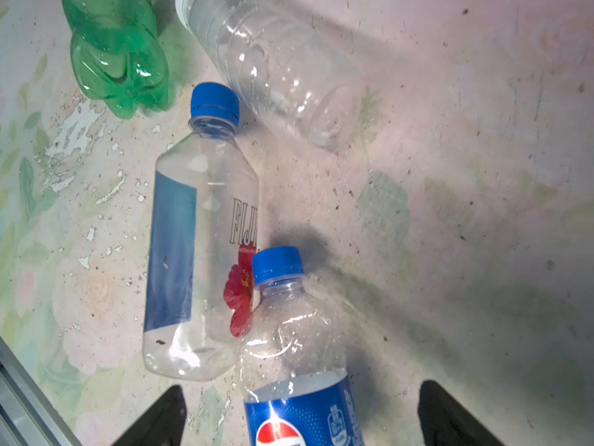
Pushing the green bottle @ (117, 57) away from the blue-capped bottle @ (207, 184): left or right, camera view? left
Would a robot that believes the blue-capped bottle @ (207, 184) is further left than the green bottle @ (117, 57) in this view be mistaken? yes
